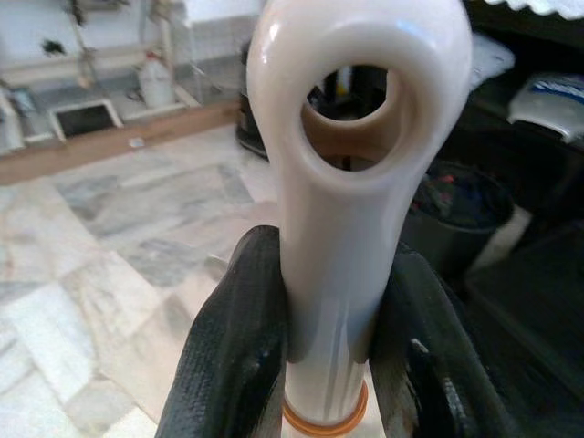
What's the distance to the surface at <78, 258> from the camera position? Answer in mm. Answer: Looking through the camera, the surface at <78, 258> is about 1098 millimeters away.
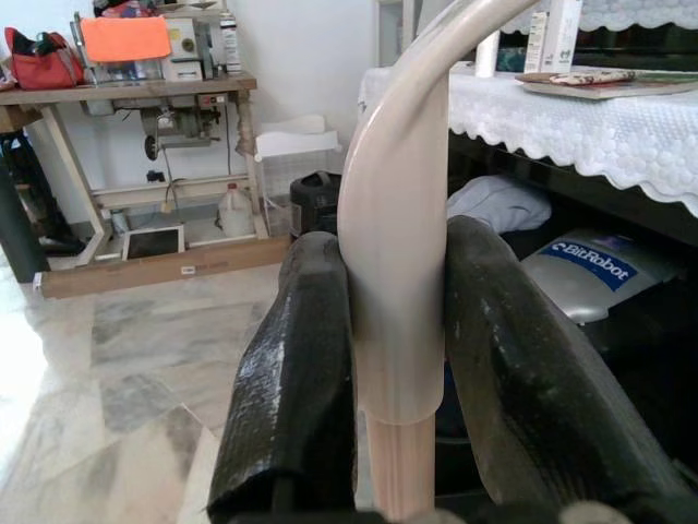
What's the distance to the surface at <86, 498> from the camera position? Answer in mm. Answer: Looking through the camera, the surface at <86, 498> is about 938 millimeters away.
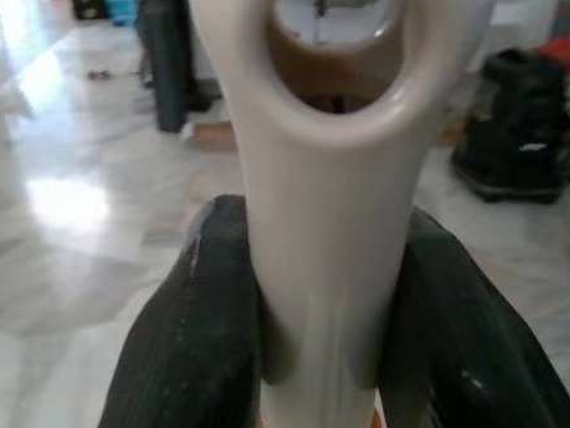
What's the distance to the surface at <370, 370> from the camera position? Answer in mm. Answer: Looking through the camera, the surface at <370, 370> is about 83 millimeters away.
